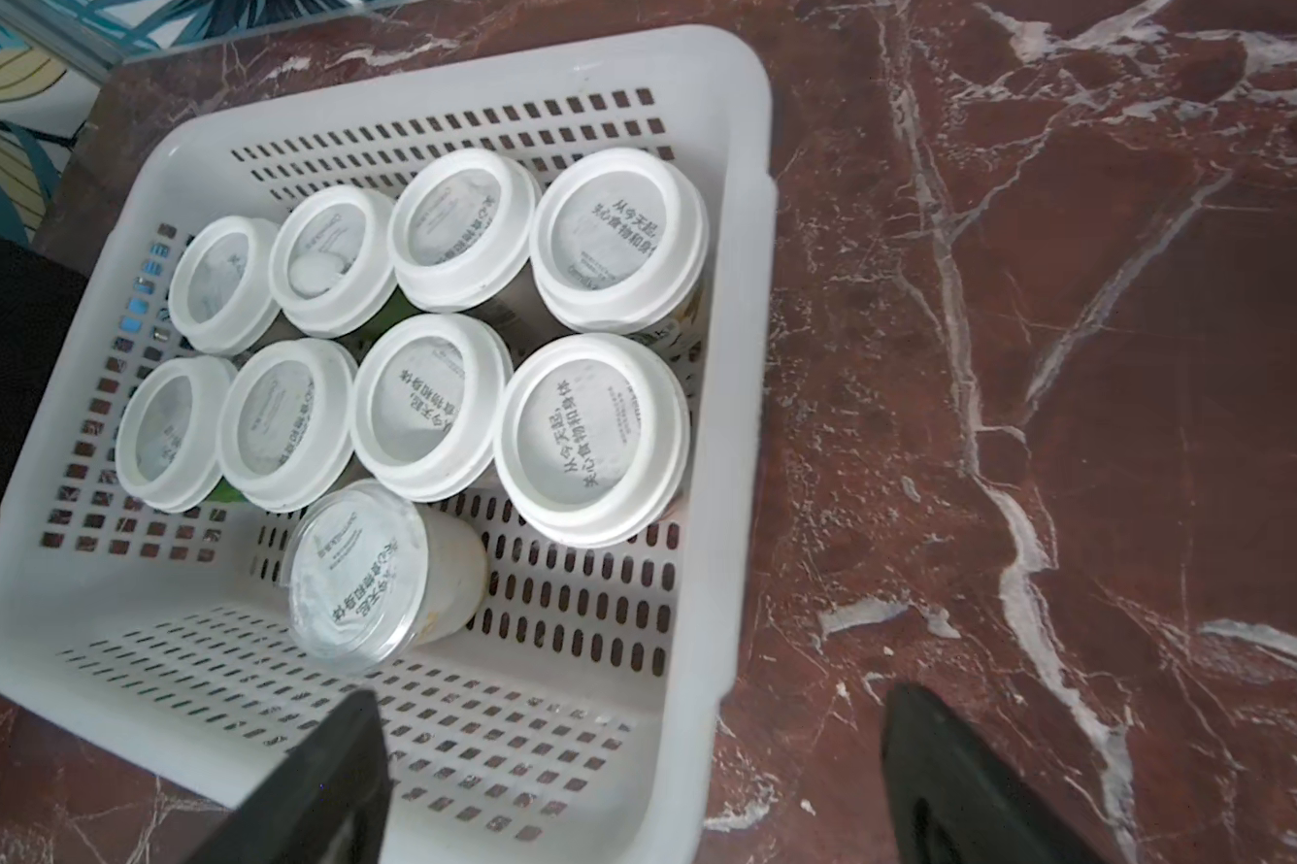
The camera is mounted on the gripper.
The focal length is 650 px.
(1) Is the yogurt cup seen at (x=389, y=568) wider than what fits between fingers that open to 20 cm?
1. Yes
2. No
Solution: 2
(2) On screen, must the basket seen at (x=551, y=717) move down or up to reach the yogurt cup?
1. down
2. up
Solution: 2
(3) Which direction must the yogurt cup be moved, horizontally, to be centred in the photograph?
1. right
2. left
Solution: 1
